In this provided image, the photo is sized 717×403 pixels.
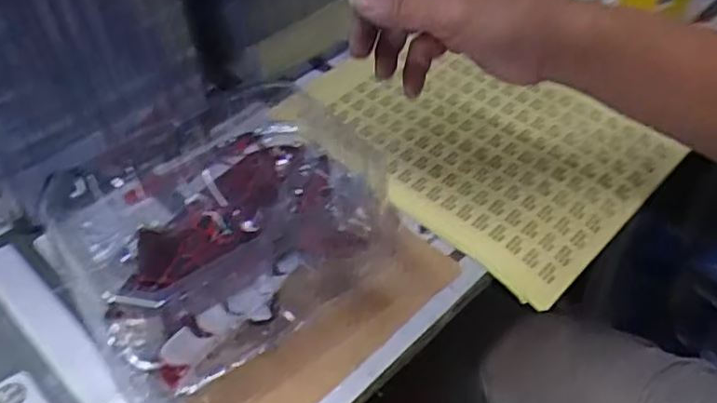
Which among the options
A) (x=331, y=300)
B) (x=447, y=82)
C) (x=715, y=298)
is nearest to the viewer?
(x=331, y=300)

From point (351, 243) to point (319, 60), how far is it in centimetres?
28.0

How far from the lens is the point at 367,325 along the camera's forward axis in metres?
0.464

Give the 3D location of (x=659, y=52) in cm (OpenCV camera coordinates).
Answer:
(18.9, -9.4, 43.4)

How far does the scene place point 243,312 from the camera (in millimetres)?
408

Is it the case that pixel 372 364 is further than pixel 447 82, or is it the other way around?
pixel 447 82

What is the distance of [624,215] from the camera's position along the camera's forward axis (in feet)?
1.716

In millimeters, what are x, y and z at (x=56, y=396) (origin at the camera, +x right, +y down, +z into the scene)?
(-191, 123, 430)

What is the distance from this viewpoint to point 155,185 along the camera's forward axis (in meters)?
0.564

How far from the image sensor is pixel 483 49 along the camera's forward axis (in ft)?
1.298

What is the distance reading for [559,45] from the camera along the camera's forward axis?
40.7cm

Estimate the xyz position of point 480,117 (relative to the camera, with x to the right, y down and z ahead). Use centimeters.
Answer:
(10.6, -7.3, 60.0)

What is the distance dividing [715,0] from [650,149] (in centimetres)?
24.8

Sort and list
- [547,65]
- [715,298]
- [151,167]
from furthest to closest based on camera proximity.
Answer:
[715,298]
[151,167]
[547,65]

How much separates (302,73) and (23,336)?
0.343 metres

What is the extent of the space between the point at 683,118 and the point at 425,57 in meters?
0.176

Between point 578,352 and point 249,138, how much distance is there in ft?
1.206

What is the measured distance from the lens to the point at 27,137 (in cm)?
48.1

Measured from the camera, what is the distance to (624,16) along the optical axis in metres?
0.419

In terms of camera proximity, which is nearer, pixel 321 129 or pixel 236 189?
pixel 236 189

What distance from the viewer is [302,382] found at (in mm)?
446

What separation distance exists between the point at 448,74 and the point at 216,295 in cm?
32.9

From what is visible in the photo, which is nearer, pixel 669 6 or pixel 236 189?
pixel 236 189
